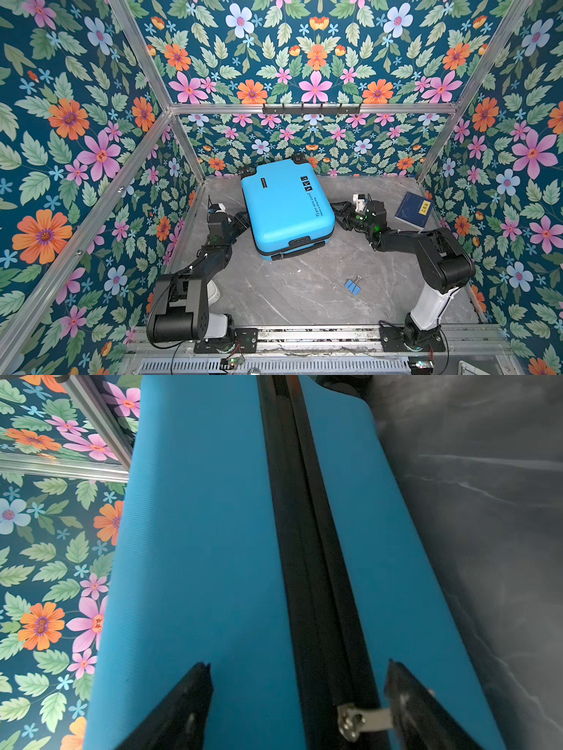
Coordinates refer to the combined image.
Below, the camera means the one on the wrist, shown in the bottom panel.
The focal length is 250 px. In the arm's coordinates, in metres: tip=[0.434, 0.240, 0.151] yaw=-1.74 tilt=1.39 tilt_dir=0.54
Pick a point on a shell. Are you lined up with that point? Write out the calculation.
Shell: at (196, 550)
Going straight down, the gripper lands at: (538, 662)
Error right in the picture ≈ -0.015 m
Error up in the picture ≈ 0.048 m
Picture right, in the arm's axes = (cos(yaw), sin(yaw)) = (cos(-1.74), sin(-1.74)) = (-0.168, -0.986)
Picture up, in the arm's axes = (-sin(yaw), cos(yaw)) = (0.986, -0.168)
Move = error right × picture right + error up × picture up = -0.015 × (-0.168, -0.986) + 0.048 × (0.986, -0.168) = (0.050, 0.007) m
Target = tip + move = (0.434, 0.240) + (0.050, 0.007) = (0.484, 0.247) m
Length of the move = √(0.050² + 0.007²) = 0.050 m
Lined up (within 0.02 m)? 0.050 ≥ 0.02, so no
